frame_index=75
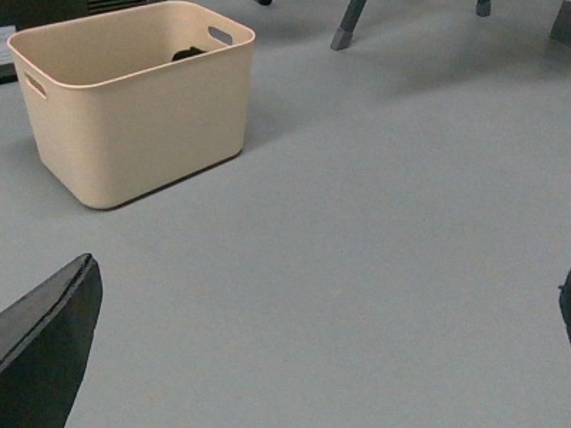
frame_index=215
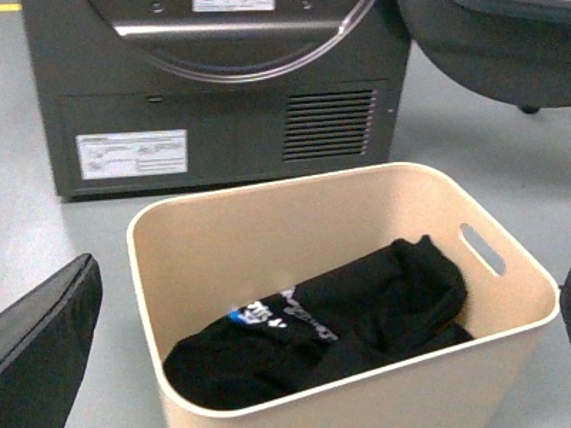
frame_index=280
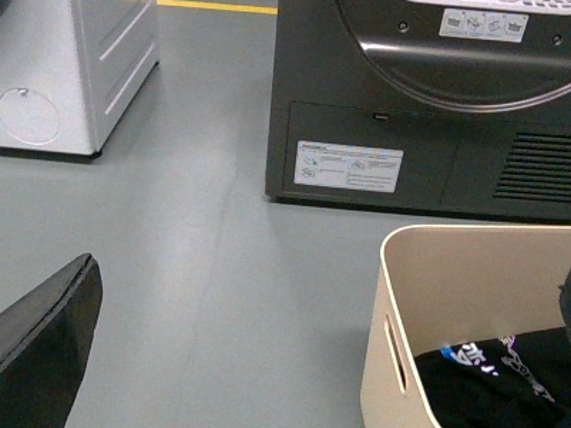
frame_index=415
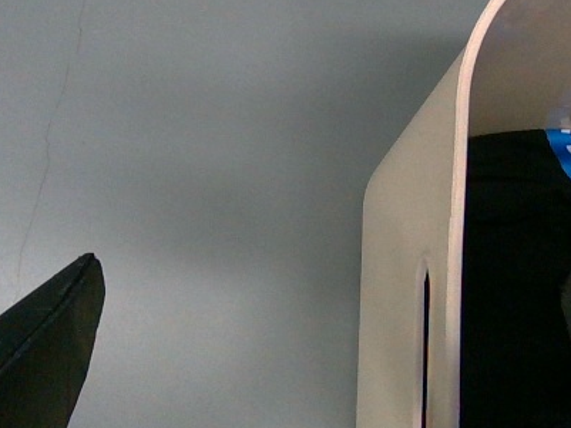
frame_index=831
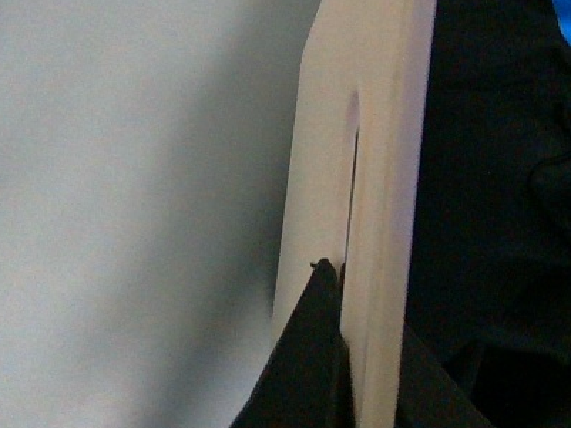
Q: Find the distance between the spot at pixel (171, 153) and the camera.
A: Roughly 0.305 meters
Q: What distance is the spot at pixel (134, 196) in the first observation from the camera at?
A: Roughly 0.981 meters
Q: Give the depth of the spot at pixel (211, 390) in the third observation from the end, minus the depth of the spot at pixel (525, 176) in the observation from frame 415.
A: 0.345 meters
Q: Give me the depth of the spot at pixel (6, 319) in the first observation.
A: Roughly 0.081 meters
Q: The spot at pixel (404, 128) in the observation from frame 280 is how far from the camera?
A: Roughly 0.902 meters
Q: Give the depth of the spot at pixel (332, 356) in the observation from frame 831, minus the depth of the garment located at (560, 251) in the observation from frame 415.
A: -0.246 meters
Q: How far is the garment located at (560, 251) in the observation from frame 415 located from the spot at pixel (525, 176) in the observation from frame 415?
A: Roughly 0.045 meters
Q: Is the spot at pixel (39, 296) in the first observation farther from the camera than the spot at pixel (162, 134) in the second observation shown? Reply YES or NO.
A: NO
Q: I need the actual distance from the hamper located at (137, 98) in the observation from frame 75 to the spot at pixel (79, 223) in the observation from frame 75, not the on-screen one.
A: Roughly 0.227 meters
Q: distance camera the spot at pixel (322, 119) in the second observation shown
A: Roughly 0.996 meters
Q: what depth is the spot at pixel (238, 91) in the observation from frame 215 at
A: Roughly 0.927 meters
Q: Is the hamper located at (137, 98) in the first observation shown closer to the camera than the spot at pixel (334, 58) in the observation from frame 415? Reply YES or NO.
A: NO
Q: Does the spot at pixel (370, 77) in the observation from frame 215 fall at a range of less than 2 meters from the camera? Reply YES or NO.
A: YES
